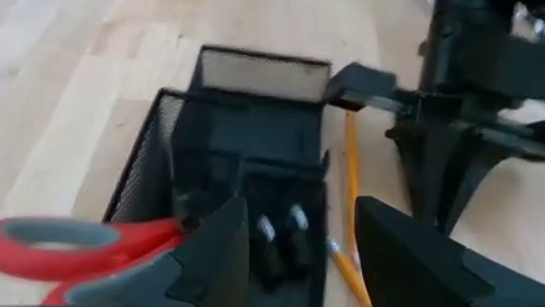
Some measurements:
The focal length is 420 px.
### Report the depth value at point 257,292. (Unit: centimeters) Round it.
Depth: 25 centimeters.

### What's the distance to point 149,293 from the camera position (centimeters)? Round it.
That's 6 centimeters.

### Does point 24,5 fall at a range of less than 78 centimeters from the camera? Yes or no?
yes

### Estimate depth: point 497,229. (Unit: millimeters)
About 307 millimeters.

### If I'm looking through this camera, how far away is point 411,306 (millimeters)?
It's 77 millimeters away.

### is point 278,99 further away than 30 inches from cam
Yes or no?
no

